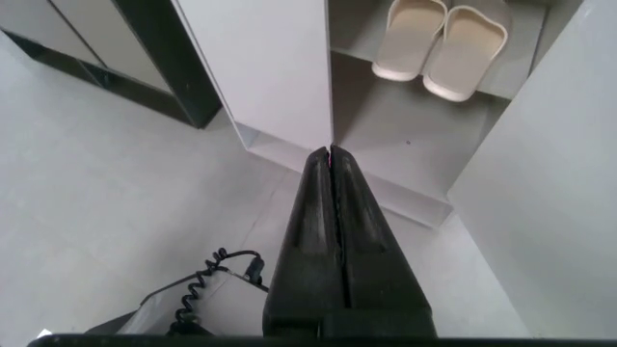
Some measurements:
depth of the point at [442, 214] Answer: Approximately 72.1 centimeters
